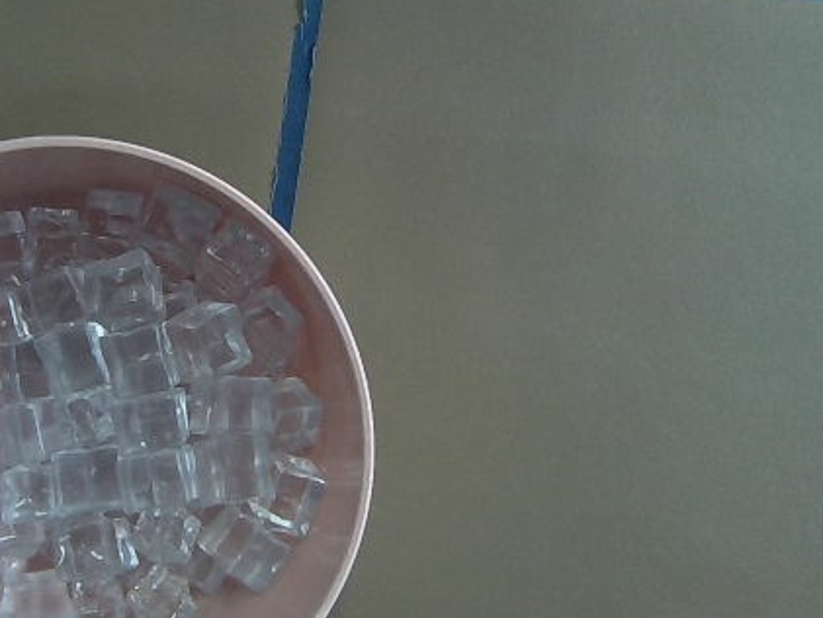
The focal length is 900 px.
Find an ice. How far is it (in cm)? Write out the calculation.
Pixel: (208, 333)
Edge pixels: (198, 304), (215, 374)
Span in the image = sqrt((215 - 198)**2 + (374 - 304)**2) = 72 px
Real span ~ 2.7 cm
Depth = focal length * real span / span in the image = 900 * 2.7 / 72 = 33.8 cm
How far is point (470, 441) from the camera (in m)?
0.389
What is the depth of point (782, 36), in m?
0.383
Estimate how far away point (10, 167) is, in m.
0.306
